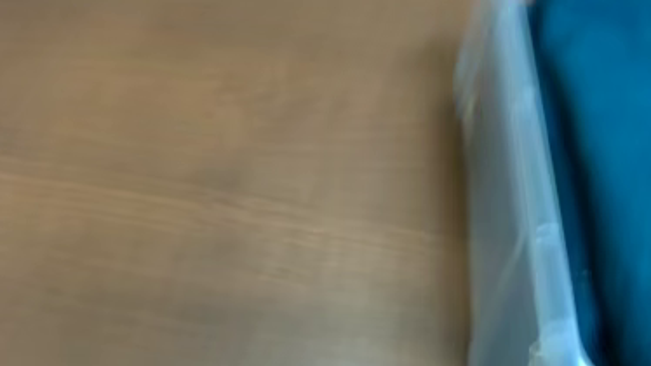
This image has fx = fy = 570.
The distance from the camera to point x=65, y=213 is 0.352 m.
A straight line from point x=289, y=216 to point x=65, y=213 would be 0.142 m long.
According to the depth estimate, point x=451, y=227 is 0.388 m from the camera.
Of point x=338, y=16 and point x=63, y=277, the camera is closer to point x=63, y=277.
